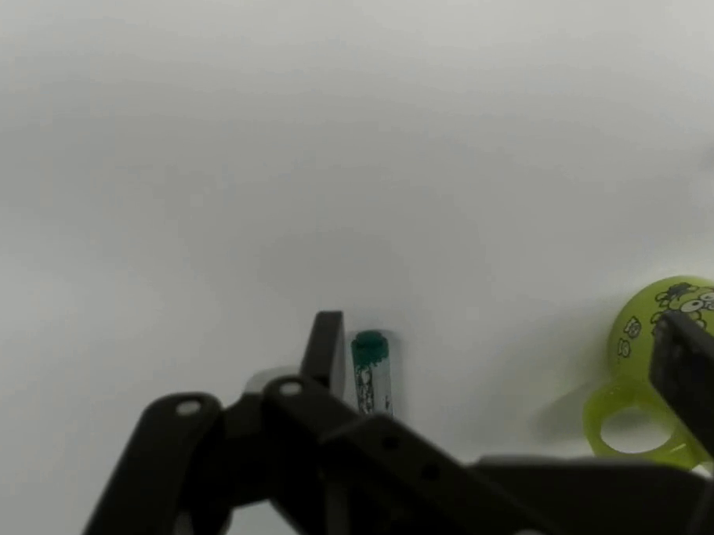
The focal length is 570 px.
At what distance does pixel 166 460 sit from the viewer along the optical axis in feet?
0.32

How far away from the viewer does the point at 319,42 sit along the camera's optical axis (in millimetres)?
273

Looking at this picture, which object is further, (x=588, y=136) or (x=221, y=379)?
(x=221, y=379)

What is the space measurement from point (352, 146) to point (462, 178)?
5.9cm

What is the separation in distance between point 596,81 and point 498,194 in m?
0.07

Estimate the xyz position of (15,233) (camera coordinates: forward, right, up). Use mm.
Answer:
(288, -164, 17)

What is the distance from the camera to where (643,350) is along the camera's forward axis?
29.1cm

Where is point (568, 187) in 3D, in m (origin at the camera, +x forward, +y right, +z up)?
(0.296, 0.111, 0.042)

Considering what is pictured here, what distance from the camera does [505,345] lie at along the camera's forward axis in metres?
0.32

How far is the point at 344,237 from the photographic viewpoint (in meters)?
0.30

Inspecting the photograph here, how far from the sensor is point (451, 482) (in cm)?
8.2

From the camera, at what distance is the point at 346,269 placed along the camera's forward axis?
0.986ft

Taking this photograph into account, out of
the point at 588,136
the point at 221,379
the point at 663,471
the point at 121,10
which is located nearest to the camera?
the point at 663,471

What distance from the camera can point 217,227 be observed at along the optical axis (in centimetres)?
29.2

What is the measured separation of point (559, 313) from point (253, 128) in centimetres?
19.0

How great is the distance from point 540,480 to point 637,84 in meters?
0.26

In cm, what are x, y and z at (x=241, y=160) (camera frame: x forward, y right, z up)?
(28.5, -5.6, 5.2)

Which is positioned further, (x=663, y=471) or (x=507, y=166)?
(x=507, y=166)

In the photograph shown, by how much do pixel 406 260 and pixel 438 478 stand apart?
22.1 cm

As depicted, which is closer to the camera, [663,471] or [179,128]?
[663,471]

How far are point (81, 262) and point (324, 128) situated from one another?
0.450 feet

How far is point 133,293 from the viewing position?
298 millimetres

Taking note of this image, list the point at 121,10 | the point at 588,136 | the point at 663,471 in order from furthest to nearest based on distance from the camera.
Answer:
1. the point at 588,136
2. the point at 121,10
3. the point at 663,471
